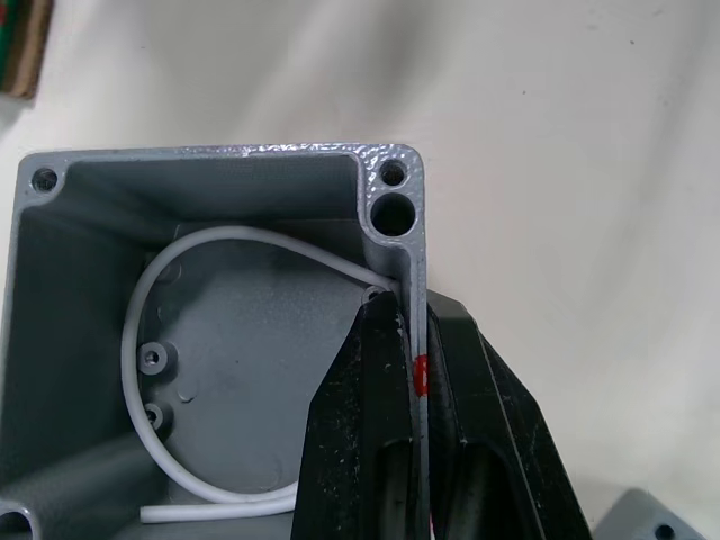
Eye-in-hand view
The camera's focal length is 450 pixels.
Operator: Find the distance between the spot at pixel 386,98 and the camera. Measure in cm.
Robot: 13.9
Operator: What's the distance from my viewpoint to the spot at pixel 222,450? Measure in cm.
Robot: 11.3
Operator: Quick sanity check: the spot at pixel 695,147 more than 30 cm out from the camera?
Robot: no
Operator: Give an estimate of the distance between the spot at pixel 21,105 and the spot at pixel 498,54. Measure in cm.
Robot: 17.0
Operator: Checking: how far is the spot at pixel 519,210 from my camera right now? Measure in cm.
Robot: 12.9
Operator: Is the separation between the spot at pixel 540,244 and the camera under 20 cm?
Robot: yes
